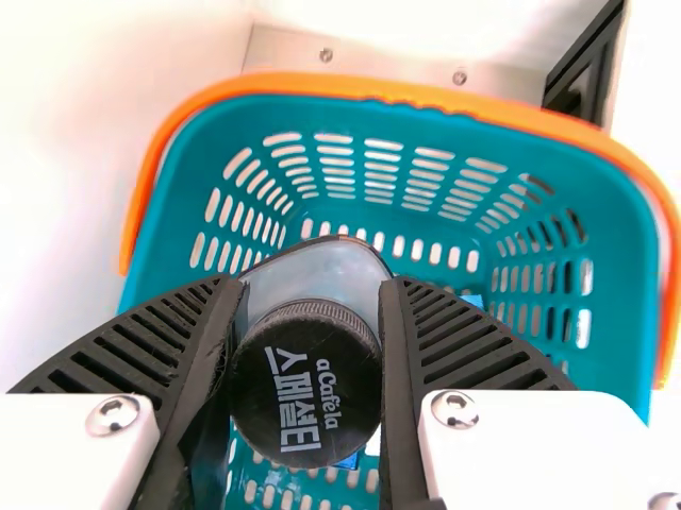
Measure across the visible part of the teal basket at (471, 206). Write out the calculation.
True size ≈ 25.2 cm
Edges: (156, 183), (658, 289)
Size in the image = √((658 - 156)² + (289 - 183)²) = 513 px
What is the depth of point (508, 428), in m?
0.063
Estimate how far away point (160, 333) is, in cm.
9.4
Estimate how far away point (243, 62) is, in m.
0.436
